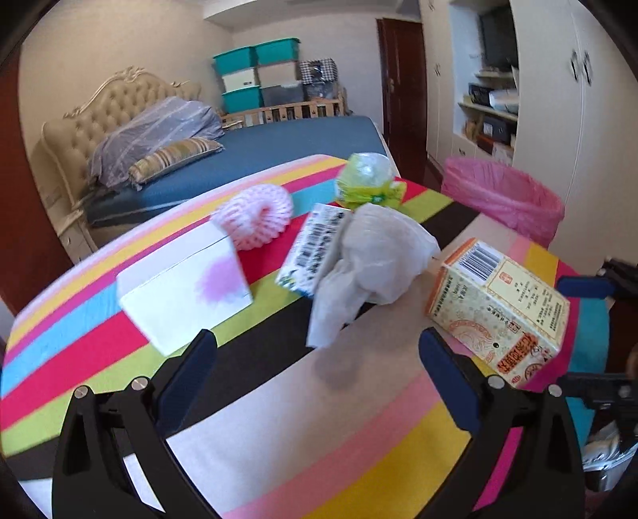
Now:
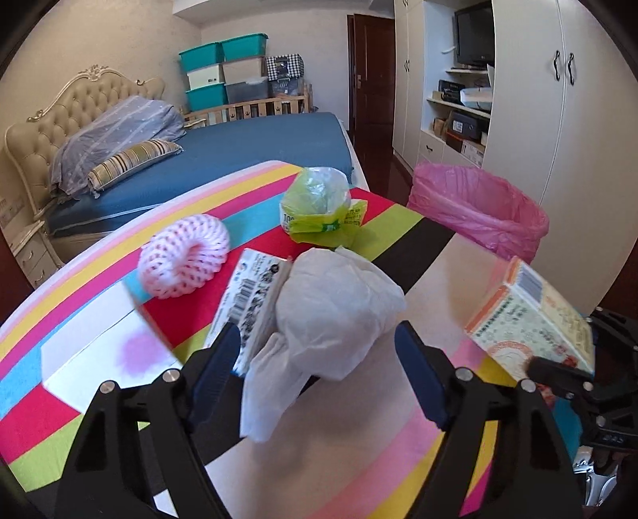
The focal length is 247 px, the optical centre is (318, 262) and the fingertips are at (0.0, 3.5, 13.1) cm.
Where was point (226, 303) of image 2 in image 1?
[300, 242]
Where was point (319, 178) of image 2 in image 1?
[367, 161]
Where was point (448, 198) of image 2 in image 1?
[474, 183]
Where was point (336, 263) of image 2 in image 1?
[388, 212]
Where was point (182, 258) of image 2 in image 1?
[256, 216]
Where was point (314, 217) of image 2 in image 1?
[365, 189]
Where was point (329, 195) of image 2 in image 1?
[376, 174]
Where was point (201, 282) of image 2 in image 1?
[269, 238]
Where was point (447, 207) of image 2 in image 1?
[473, 191]
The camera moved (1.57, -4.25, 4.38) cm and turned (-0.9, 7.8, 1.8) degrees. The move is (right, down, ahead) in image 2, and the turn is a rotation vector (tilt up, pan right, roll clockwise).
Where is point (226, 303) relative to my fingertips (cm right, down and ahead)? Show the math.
Same point in image 1: (300, 242)
Lens distortion: small
Without the rotation = (300, 242) rotated by (0.9, -7.8, -1.8) degrees = (265, 239)
Parallax in y = 239 - 303 = -64 px
Pixels from centre = 239 - 262 = -23 px
Depth = (focal length · move down - pixels from centre · move ahead) / parallax = (247 · (-4.25) - (-23) · 4.38) / (-64) = (-1049.75 - (-100.74)) / (-64) = -949.01 / (-64) = 14.8 cm
Right of the camera ≈ -5.9 cm
Down from the camera ≈ 2.6 cm
Offset = (right, down, depth) - fingertips = (-5.9, 2.6, 14.8) - (0.0, 3.5, 13.1) = (-5.9, -0.9, 1.7) cm
Is that point where the fingertips would close? no
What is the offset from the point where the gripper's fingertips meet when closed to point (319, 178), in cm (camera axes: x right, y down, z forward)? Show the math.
Same point in image 1: (367, 161)
Lens distortion: too large to triangulate
Depth by eye ≈ 21.6 cm
Right of the camera ≈ 0.1 cm
Down from the camera ≈ -7.7 cm
Offset = (right, down, depth) - fingertips = (0.1, -7.7, 21.6) - (0.0, 3.5, 13.1) = (0.1, -11.2, 8.5) cm
Is that point where the fingertips would close? no
